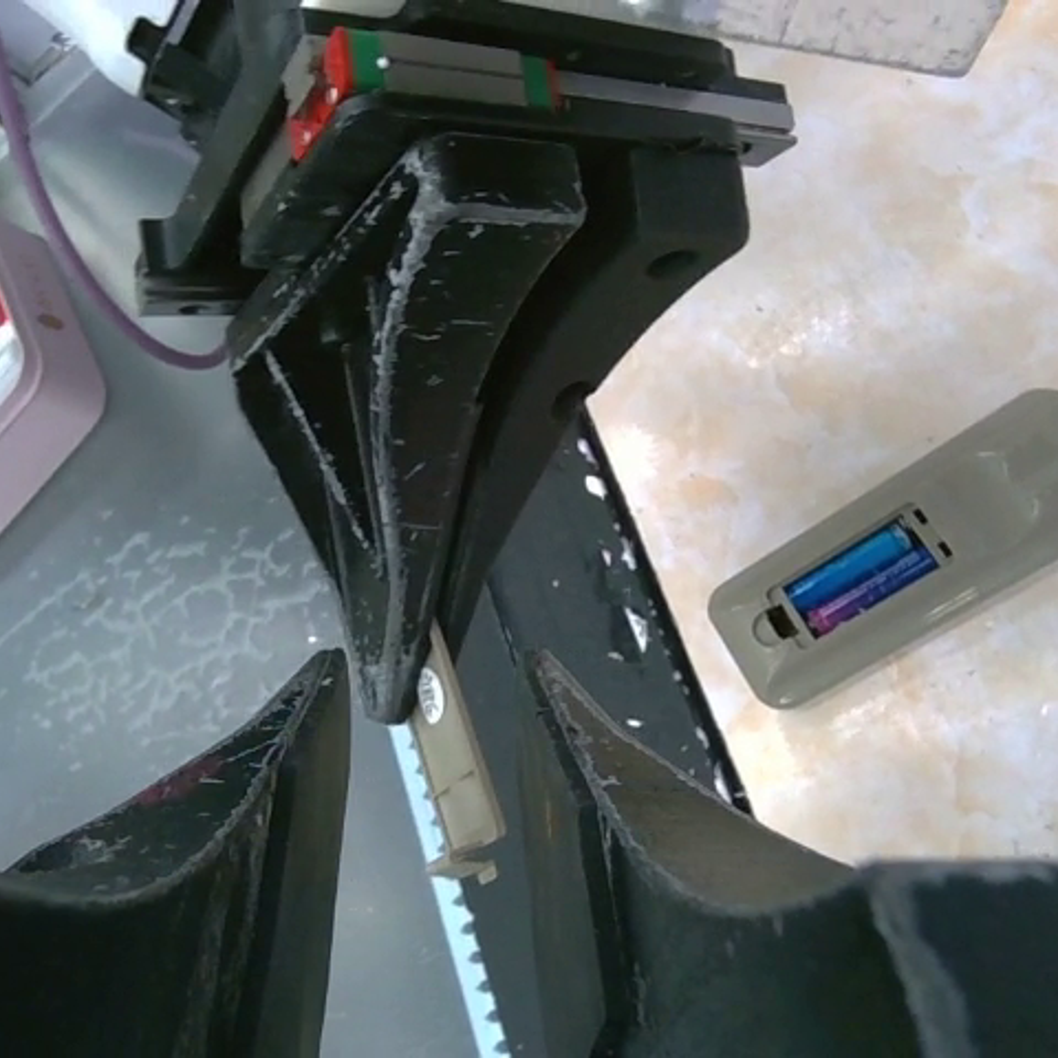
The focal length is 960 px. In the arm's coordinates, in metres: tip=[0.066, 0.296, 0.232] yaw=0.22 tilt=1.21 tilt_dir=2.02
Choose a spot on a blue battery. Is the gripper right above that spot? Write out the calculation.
Blue battery: pixel (869, 556)
Where the gripper would land: (769, 747)
Offset right in the picture ≈ 0.042 m
Offset up in the picture ≈ 0.059 m
Picture right, in the arm's axes = (cos(yaw), sin(yaw)) = (cos(0.22), sin(0.22)) = (0.976, 0.218)
Picture up, in the arm's axes = (-sin(yaw), cos(yaw)) = (-0.218, 0.976)
Move = offset right × picture right + offset up × picture up = 0.042 × (0.976, 0.218) + 0.059 × (-0.218, 0.976) = (0.028, 0.067) m
Target = tip + move = (0.066, 0.296) + (0.028, 0.067) = (0.094, 0.363) m
Distance to move = √(0.028² + 0.067²) = 0.073 m
Lined up (within 0.02 m)? 0.073 ≥ 0.02, so no
